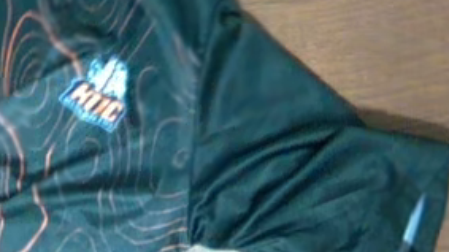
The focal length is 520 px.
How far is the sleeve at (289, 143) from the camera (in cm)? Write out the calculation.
Actual size ~ 19.2 cm
Edges: (197, 116), (448, 191)
Apparent size = sqrt((448 - 197)**2 + (191 - 116)**2) = 262 px
Depth = focal length * actual size / apparent size = 520 * 19.2 / 262 = 38.1 cm
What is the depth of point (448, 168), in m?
0.36
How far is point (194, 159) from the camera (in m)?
0.42
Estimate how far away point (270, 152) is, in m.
0.40
